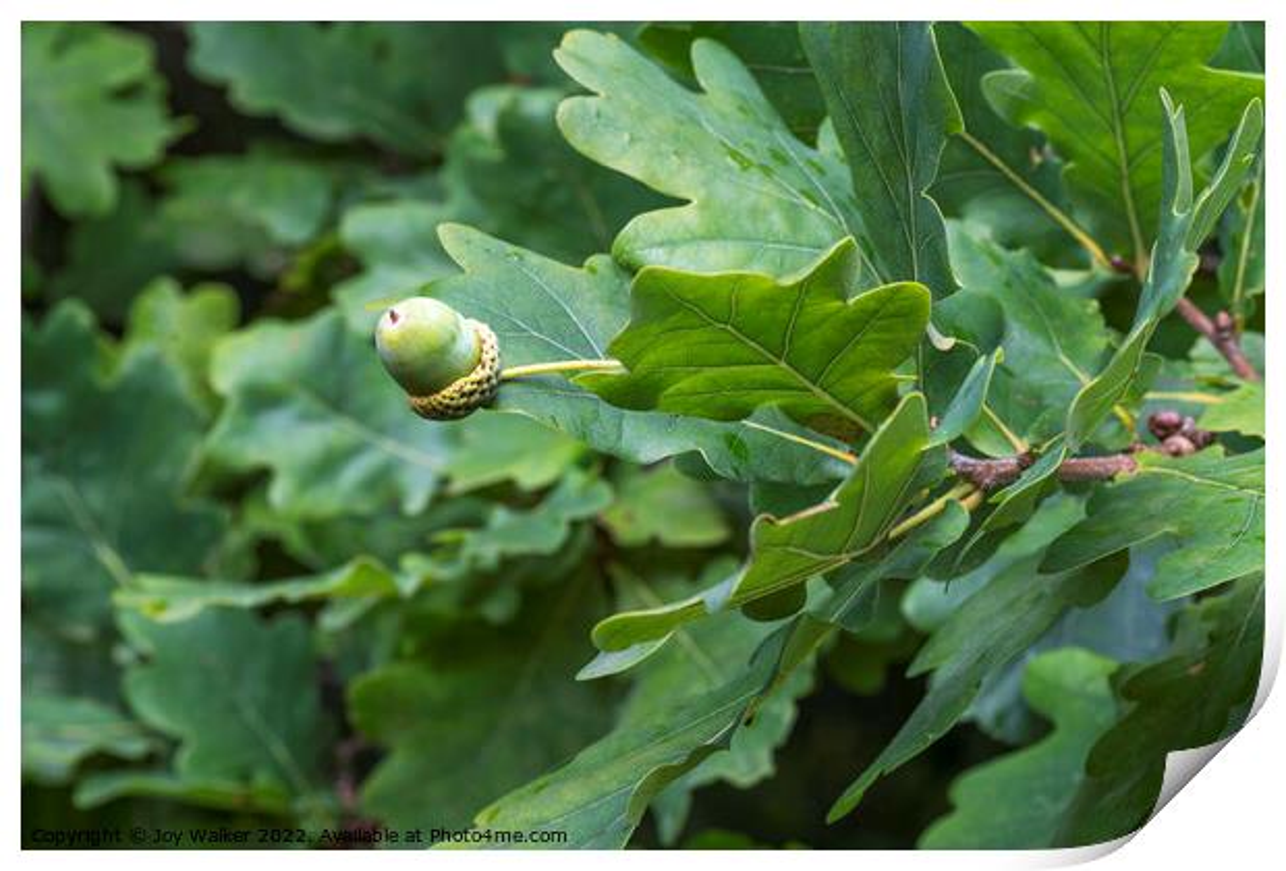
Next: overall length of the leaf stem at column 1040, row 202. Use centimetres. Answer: 4.3 cm
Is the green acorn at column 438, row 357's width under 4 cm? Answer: Yep
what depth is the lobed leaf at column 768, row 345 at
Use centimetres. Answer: 48.3 cm
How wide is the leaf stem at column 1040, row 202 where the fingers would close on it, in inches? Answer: 0.1 in
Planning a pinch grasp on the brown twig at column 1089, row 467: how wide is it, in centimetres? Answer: 0.4 cm
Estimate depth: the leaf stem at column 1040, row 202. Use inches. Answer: 23.9 in
